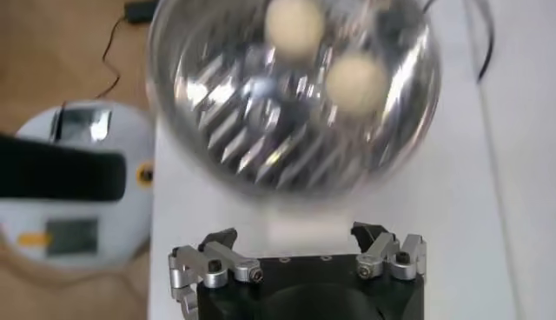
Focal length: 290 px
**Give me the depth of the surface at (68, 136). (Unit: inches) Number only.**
39.0

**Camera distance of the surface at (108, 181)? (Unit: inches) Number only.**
35.9

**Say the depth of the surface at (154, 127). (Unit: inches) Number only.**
40.5

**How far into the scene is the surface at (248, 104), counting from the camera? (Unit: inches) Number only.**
13.7

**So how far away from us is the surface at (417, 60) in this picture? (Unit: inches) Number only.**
12.1

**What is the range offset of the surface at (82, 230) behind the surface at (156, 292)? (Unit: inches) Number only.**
18.5

